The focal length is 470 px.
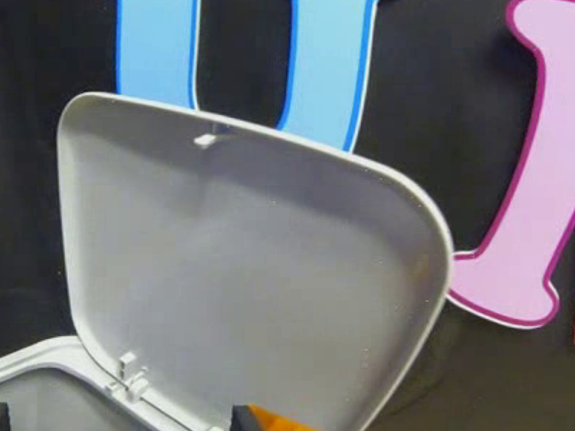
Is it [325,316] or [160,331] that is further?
[160,331]

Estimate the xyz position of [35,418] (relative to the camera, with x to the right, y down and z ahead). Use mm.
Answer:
(-174, 175, 272)

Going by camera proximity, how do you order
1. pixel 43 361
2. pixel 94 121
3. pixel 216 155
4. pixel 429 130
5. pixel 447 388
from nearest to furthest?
1. pixel 216 155
2. pixel 94 121
3. pixel 43 361
4. pixel 429 130
5. pixel 447 388

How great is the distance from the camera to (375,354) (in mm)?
167

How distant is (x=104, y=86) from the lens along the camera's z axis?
1.456ft

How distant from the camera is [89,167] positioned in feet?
0.691

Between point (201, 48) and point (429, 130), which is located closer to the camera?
point (429, 130)

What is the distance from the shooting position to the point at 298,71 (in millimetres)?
405

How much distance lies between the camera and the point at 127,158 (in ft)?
0.641

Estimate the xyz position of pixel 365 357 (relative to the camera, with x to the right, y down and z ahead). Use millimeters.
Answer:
(34, 60, 170)

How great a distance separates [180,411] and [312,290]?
13.1cm

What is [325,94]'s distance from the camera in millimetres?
398

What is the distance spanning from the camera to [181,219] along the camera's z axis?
0.194 metres

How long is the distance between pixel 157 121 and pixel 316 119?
0.840 feet

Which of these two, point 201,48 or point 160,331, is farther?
point 201,48

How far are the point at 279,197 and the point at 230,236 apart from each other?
0.106ft

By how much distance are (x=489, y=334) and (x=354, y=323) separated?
246mm

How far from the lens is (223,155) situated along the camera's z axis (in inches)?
6.62

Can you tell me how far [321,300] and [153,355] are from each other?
0.119 metres

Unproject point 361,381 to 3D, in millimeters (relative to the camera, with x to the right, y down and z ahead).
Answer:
(34, 73, 174)

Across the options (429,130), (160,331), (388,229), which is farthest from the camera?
(429,130)

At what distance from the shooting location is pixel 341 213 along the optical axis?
0.154 m

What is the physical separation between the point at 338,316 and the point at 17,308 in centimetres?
59.1
